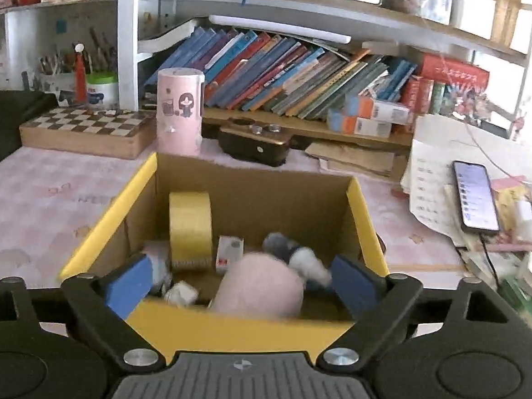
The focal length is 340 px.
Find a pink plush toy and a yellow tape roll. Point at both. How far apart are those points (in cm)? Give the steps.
Pink plush toy: at (260, 284), depth ~ 28.7 cm
Yellow tape roll: at (189, 230), depth ~ 33.8 cm
Difference in the image plane ~ 7.9 cm
Depth difference = 33.8 - 28.7 = 5.1 cm
Straight-line distance = sqrt(difference in the image plane**2 + depth difference**2) = sqrt(7.9**2 + 5.1**2) = 9.4 cm
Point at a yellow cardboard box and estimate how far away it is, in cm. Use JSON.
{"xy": [247, 323], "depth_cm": 19.7}
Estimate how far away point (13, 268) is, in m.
0.34
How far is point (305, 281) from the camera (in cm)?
32.6
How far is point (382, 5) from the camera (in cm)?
61.2
